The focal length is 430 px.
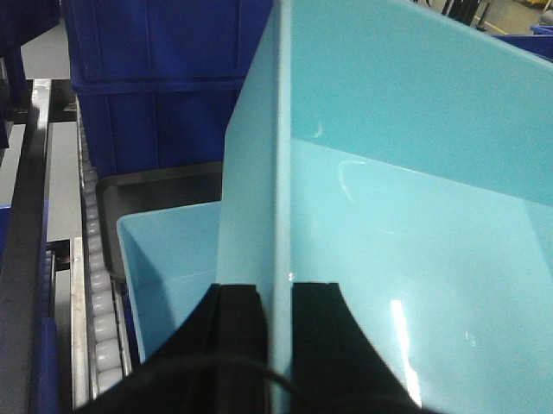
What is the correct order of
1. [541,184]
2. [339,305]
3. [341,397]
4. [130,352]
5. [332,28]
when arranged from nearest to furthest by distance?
1. [341,397]
2. [339,305]
3. [332,28]
4. [541,184]
5. [130,352]

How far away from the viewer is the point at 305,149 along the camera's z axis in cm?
25.6

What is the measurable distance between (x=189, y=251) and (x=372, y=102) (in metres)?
0.368

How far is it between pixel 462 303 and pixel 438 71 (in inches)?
5.22

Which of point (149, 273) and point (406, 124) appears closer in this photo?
point (406, 124)

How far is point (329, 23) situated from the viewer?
0.207 meters

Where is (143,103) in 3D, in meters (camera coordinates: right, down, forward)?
(-0.186, -0.127, 0.645)

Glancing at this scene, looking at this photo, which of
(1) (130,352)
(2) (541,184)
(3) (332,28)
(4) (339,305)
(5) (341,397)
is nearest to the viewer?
(5) (341,397)

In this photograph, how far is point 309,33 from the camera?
202mm

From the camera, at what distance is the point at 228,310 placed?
101 mm

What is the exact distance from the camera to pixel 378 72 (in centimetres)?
22.6

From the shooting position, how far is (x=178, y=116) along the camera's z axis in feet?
2.194

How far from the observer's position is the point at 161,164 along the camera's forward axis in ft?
2.341

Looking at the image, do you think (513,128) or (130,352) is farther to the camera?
(130,352)

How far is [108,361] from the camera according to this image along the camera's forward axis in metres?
0.484

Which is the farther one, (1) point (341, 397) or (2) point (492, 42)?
(2) point (492, 42)

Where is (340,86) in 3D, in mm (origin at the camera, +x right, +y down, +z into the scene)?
(40, -55, 229)

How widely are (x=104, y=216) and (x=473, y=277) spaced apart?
1.727 ft

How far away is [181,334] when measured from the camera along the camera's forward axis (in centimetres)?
9.2

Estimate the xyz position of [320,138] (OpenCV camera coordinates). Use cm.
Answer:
(3.3, -3.0, 25.6)

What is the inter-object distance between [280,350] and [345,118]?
0.179 meters

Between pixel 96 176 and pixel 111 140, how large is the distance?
0.070 m

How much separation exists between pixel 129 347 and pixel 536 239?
419 millimetres
